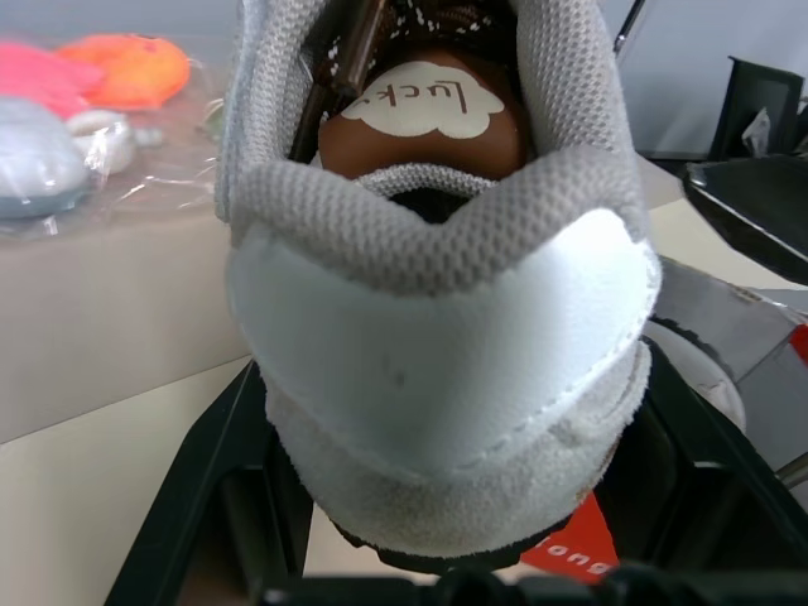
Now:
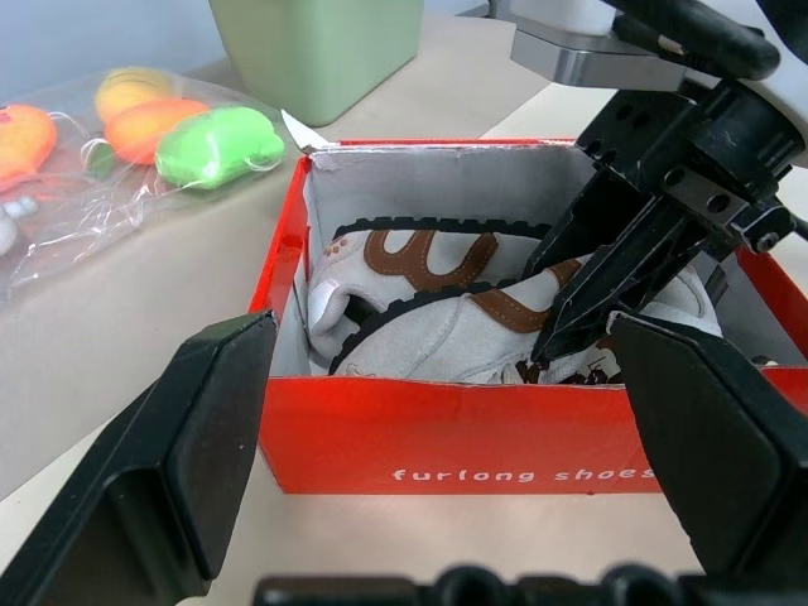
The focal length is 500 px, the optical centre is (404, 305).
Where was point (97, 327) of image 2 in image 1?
[182, 281]
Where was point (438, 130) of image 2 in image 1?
hidden
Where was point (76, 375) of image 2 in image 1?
[152, 321]
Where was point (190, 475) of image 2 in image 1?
on the gripper
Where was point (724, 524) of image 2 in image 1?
on the gripper
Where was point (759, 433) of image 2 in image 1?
on the gripper
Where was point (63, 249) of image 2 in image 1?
[169, 191]
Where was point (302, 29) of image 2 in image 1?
hidden
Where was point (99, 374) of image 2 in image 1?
[174, 329]
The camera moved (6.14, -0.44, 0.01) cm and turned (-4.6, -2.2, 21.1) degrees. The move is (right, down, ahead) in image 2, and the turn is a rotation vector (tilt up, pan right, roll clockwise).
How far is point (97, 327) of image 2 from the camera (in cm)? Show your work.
Same point in image 1: (182, 281)
Lens distortion: small
Corrected for the turn = (182, 281) rotated by (4.6, 2.2, -21.1) degrees = (203, 319)
Disparity in x = 203 - 97 = 106 px
Pixels from centre = 203 - 404 = -201 px
Depth = (focal length * move right - pixels from centre * move ahead) / disparity = (500 * 6.14 - (-201) * 0.01) / 106 = (3070 - (-2.01)) / 106 = 3072.01 / 106 = 29.0 cm
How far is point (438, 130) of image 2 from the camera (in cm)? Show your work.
Same point in image 1: hidden, so can't triangulate
Depth ≈ 45.6 cm
